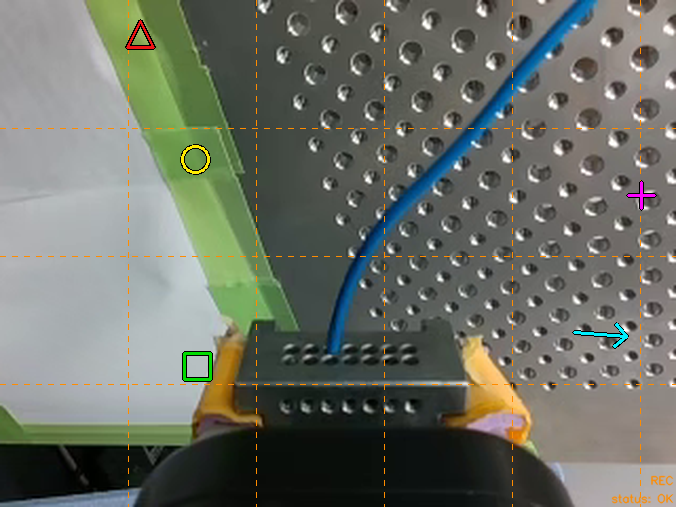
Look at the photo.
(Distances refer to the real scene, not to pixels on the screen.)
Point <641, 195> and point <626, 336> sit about eighty-one millimetres from each other.
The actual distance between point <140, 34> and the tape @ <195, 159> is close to fifty-nine millimetres.
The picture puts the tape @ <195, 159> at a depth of three hundred four millimetres.
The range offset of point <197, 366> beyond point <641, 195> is one hundred forty-three millimetres.
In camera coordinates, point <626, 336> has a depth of three hundred eight millimetres.
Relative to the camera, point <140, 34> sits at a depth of two hundred seventy millimetres.
